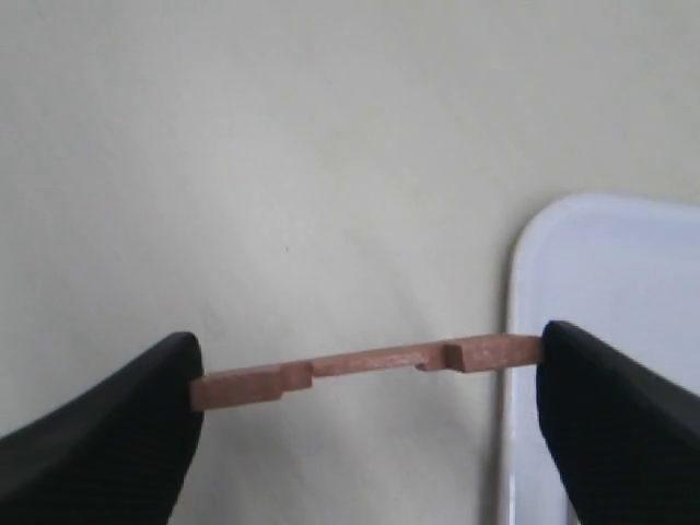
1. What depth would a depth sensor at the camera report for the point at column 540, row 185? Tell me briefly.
From the viewpoint of this photo, the point at column 540, row 185 is 20.6 cm away.
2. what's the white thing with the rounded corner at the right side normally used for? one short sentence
It looks like a tray, normally used for holding or carrying items.
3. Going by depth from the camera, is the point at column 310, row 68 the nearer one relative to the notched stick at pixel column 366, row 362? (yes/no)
no
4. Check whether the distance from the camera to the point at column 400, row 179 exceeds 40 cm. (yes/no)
no
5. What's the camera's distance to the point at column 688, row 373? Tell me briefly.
The range from the camera to the point at column 688, row 373 is 19.7 cm.
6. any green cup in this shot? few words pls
No, no green cup.
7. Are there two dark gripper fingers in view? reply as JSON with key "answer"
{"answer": "yes"}
